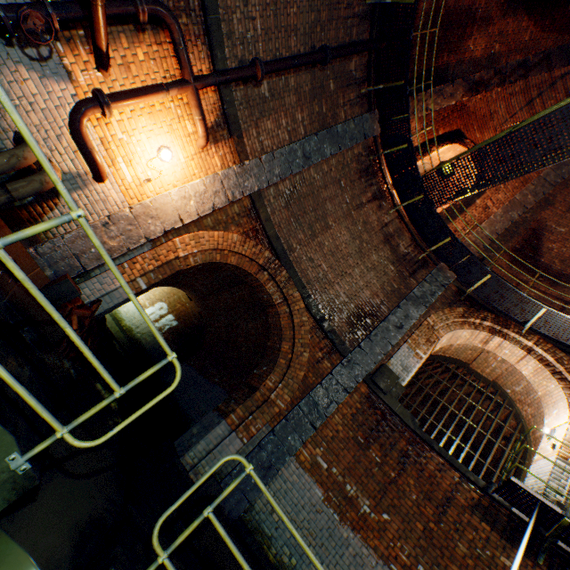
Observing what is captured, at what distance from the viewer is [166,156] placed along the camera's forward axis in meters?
5.34

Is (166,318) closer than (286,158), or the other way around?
(286,158)

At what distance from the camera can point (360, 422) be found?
6.86m

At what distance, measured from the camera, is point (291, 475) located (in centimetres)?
607

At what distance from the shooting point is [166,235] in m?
5.82

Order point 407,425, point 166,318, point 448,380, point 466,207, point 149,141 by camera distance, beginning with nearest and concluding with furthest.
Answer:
point 149,141 → point 407,425 → point 466,207 → point 448,380 → point 166,318

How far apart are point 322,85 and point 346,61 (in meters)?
1.05

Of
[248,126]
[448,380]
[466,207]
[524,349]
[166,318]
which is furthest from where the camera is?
[166,318]

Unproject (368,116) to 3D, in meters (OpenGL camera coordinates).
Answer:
(2.48, 5.02, -8.48)

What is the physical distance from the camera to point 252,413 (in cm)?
632

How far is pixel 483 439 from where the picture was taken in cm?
918

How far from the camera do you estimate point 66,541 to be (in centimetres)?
267

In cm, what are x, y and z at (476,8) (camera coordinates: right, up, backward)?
(586, 848, -874)

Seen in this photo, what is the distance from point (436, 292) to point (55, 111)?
9.99m

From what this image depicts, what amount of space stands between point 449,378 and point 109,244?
13037 millimetres

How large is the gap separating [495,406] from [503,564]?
6.78 meters

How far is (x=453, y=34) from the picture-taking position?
29.6 feet

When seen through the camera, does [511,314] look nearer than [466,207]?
Yes

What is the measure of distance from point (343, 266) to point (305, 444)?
476 cm

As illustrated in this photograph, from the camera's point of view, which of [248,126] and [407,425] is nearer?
[248,126]

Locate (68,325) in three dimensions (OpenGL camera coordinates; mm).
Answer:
(-1670, -312, -2195)

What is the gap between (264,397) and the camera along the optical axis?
6617 millimetres

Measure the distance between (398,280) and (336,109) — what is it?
5340 millimetres
